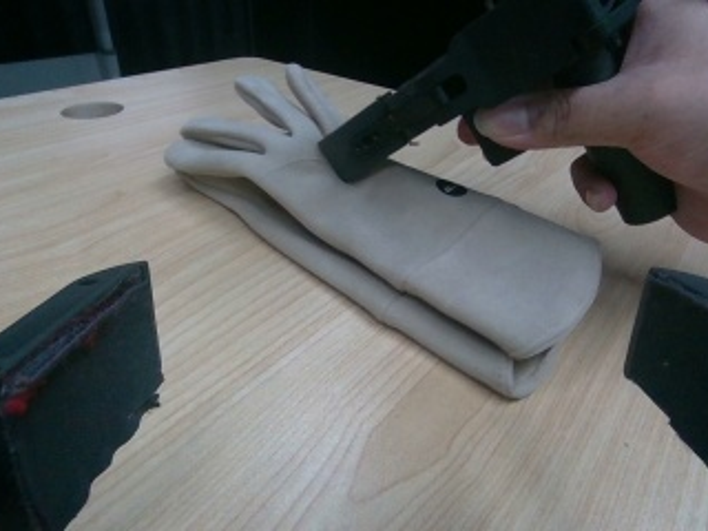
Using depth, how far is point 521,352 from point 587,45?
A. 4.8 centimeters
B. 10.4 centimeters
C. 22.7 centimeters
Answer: B
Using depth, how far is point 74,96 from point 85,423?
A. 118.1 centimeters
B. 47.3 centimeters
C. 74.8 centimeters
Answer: B
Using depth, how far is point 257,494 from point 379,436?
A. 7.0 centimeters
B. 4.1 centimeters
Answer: B
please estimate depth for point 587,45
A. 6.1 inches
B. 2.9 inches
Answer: A
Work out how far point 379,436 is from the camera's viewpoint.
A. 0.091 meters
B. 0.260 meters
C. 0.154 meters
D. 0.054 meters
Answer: C
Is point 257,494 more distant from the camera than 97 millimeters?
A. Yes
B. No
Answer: A
